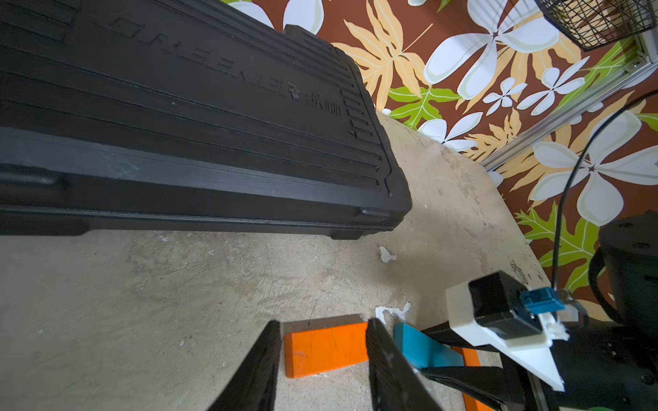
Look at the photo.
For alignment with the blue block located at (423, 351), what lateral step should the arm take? right: 10.1cm
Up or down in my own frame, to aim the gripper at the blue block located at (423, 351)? down
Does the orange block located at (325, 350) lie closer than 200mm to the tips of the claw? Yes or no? yes
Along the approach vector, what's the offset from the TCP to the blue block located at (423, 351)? around 8.6cm
